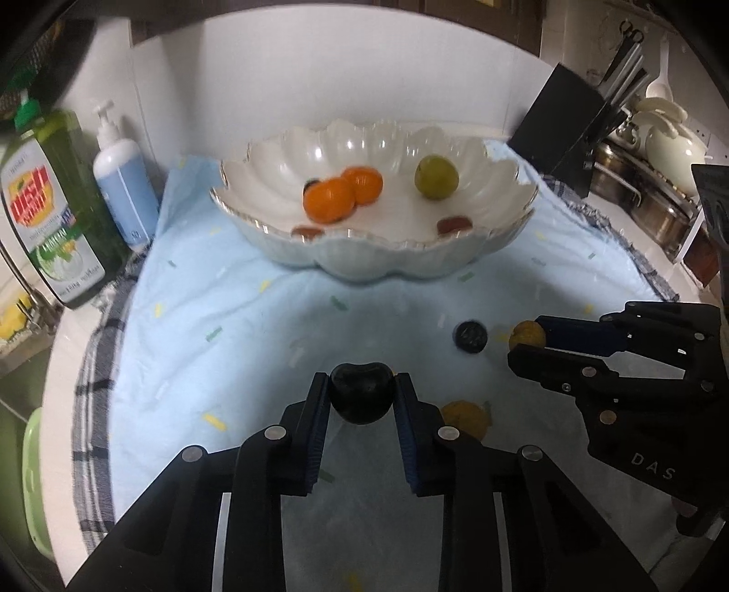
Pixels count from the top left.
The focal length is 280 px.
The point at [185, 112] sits 0.218 m from the camera.
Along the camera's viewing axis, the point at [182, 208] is 0.266 m out.
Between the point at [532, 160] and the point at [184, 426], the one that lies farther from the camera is the point at [532, 160].
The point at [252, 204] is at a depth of 0.233 m.
